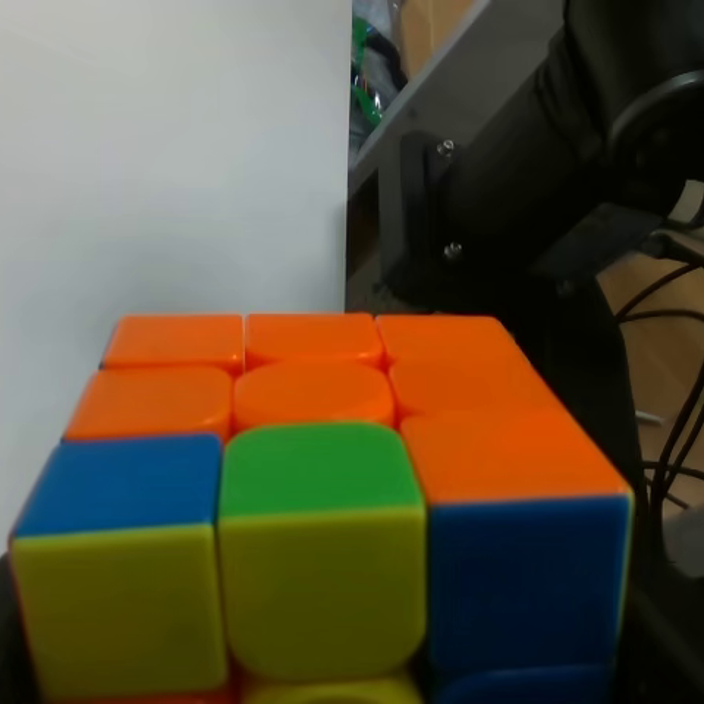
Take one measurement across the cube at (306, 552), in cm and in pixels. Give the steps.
Physical size ≈ 1.8 cm
Opposite edges: (220, 556), (425, 547)
Size in pixels = √((425 − 220)² + (556 − 547)²) = 205 px
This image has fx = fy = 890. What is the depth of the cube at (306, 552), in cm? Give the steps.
Depth = focal length × physical size ÷ size in pixels = 890 × 1.8 ÷ 205 = 7.8 cm
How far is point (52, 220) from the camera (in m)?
0.436
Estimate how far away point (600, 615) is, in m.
0.081
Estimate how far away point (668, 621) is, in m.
0.079
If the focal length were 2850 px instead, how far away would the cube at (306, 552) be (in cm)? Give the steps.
Depth = focal length × physical size ÷ size in pixels = 2850 × 1.8 ÷ 205 = 25.0 cm
